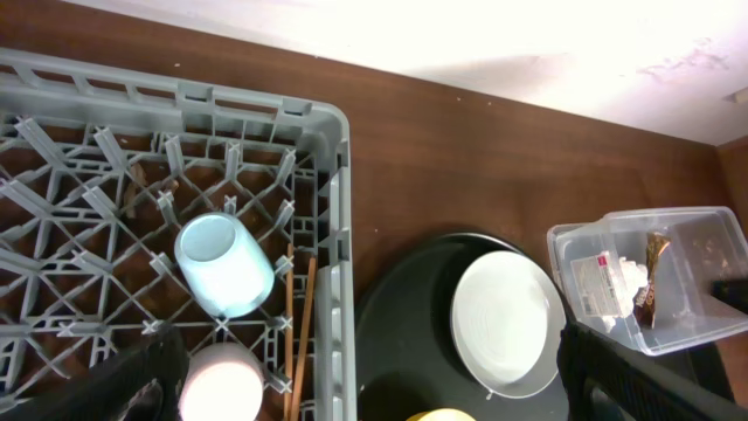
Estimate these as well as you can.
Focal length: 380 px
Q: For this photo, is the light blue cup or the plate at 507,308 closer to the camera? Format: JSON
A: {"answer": "light blue cup"}
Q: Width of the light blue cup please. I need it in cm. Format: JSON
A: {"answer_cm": 6.2}
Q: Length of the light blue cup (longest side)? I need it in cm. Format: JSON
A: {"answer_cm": 9.6}
